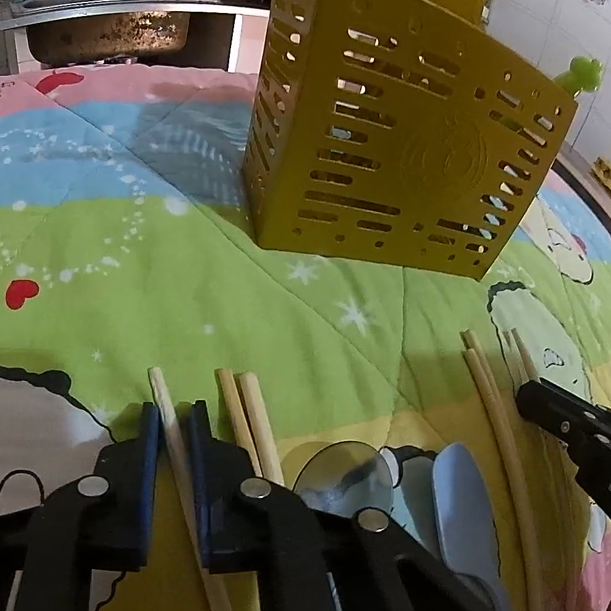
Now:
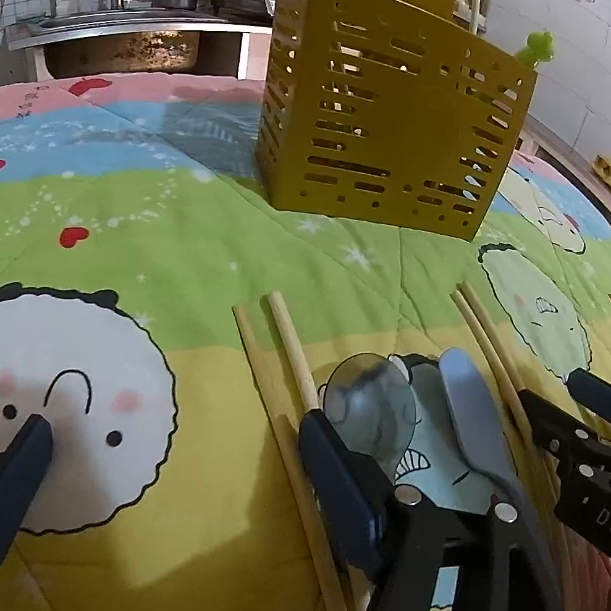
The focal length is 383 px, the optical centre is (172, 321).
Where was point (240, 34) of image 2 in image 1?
[232, 16]
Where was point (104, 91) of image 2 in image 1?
[74, 89]
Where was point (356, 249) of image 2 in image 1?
[354, 305]
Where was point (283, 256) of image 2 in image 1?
[267, 320]
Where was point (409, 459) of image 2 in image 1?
hidden
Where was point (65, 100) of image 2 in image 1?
[30, 99]
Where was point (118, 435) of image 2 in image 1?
hidden
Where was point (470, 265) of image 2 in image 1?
[478, 315]
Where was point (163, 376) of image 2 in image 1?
hidden
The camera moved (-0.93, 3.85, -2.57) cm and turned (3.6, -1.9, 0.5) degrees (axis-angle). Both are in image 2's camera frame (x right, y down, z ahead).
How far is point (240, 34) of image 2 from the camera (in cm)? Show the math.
Match in image 1: (232, 16)
Lens distortion: too large to triangulate
Estimated depth ~ 81.4 cm
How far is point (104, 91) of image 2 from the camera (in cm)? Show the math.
Match in image 1: (74, 89)
Lens distortion: too large to triangulate
Estimated depth ~ 29.0 cm
